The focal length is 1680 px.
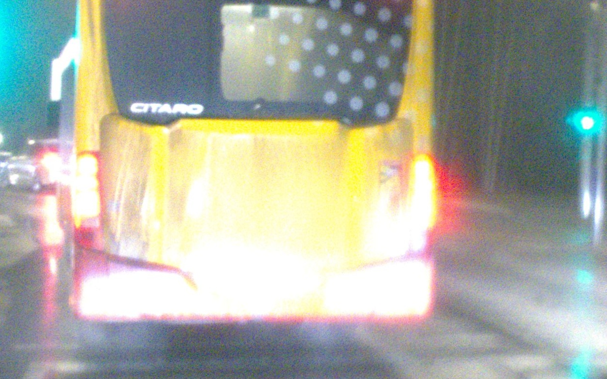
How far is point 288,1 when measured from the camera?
1106cm

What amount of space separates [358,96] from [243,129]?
32.0 inches

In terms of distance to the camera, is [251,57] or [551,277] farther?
[551,277]

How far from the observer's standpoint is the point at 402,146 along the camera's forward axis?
1120cm

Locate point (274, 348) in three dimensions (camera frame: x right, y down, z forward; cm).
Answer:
(-19, 105, 1115)

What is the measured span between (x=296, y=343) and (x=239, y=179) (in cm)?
114

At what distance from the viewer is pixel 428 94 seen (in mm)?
11205

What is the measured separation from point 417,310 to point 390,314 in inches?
7.2

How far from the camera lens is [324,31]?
11.1 metres

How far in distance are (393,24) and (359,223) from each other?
1.33 metres

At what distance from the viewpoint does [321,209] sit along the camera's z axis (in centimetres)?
1110

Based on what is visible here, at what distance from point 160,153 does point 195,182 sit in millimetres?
293

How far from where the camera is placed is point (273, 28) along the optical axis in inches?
434

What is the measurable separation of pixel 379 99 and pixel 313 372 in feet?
6.67

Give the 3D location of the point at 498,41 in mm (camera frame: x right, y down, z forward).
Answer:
(6695, -5039, 57810)

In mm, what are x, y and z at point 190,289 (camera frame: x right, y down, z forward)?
(-738, 653, 11015)

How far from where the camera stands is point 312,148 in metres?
11.1

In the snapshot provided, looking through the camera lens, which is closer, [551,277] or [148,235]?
[148,235]

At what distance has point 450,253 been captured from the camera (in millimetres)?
11255

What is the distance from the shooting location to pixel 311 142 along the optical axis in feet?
36.4
